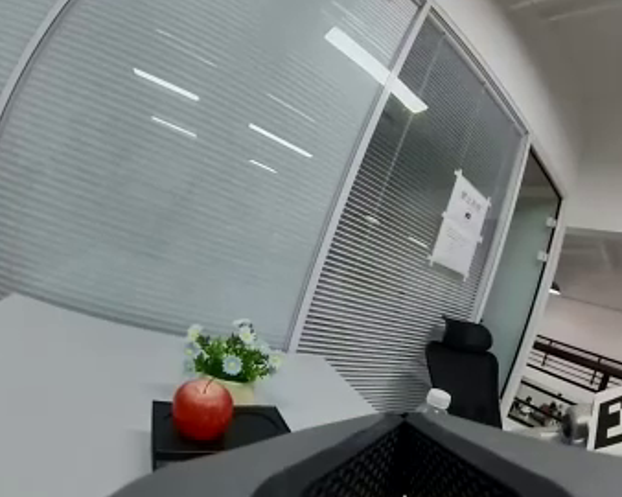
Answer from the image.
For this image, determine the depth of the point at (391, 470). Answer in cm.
8.2

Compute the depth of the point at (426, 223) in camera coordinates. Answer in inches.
47.8

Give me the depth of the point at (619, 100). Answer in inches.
61.5

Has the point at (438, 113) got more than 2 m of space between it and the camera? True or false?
False

